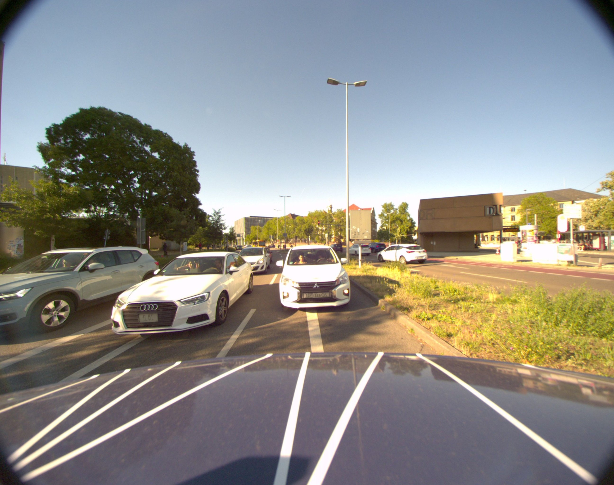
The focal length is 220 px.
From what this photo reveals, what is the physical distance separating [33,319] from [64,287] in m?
0.76

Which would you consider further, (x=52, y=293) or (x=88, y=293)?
(x=88, y=293)

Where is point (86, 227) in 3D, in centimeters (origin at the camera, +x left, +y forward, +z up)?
(1119, 1090, 86)

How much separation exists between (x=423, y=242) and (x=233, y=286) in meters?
34.7

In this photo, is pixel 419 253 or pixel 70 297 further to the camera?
pixel 419 253

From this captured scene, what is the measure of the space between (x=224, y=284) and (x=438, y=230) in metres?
32.1

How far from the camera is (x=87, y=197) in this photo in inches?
420

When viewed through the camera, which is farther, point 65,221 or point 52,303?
point 65,221

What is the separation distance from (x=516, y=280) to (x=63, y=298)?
1431 cm

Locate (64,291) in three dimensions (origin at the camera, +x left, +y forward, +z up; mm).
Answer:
(5005, 4421, -950)

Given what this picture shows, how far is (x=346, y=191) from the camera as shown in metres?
14.1

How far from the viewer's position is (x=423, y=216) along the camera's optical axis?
100 feet

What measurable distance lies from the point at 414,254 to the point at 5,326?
16340mm

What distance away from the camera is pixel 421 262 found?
1470cm

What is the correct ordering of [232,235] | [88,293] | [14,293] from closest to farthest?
[14,293] < [88,293] < [232,235]

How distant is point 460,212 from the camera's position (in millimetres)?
28652

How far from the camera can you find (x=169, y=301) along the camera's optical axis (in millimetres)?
3623

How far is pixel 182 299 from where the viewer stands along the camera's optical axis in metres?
3.71

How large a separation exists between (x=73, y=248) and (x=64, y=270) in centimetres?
3320

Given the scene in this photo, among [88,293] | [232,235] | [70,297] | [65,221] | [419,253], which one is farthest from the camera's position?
[232,235]

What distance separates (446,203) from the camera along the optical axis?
29.3m

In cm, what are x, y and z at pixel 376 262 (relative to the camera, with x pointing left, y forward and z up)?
(-578, 1821, -152)

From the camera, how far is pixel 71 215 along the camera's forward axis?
10.4 meters
